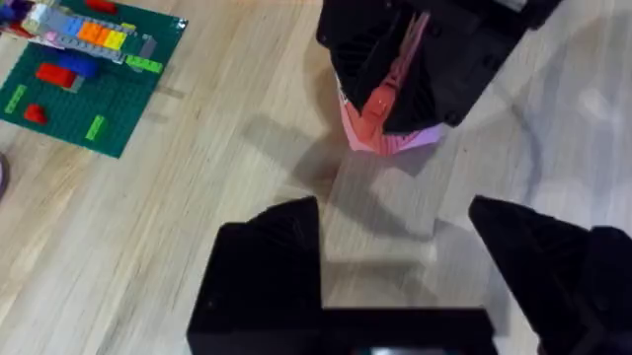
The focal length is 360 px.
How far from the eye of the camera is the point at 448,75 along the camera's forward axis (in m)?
0.18

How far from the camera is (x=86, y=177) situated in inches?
13.21

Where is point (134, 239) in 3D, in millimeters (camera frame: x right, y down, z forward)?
(-156, 51, 314)

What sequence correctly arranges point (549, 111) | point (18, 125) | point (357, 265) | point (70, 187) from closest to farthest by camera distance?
1. point (357, 265)
2. point (549, 111)
3. point (70, 187)
4. point (18, 125)

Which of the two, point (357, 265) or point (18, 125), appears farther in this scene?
point (18, 125)

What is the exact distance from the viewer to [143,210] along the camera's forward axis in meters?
0.32

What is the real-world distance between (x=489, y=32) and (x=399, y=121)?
0.08 meters

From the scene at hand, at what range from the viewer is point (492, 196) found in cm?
29.5

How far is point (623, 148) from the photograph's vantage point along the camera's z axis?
0.30 m

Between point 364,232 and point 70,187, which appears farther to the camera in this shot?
point 70,187

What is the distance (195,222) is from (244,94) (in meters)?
0.13

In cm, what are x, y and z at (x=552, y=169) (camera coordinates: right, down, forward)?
(19.7, -1.0, 29.6)

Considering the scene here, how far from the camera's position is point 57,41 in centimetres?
31.3

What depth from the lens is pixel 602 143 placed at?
0.30 m

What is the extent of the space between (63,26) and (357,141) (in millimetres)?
272

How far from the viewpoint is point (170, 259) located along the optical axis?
306 mm

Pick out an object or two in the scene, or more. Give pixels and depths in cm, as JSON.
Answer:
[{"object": "green brick baseplate", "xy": [75, 113], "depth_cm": 35.2}]

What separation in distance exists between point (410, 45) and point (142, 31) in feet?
0.97
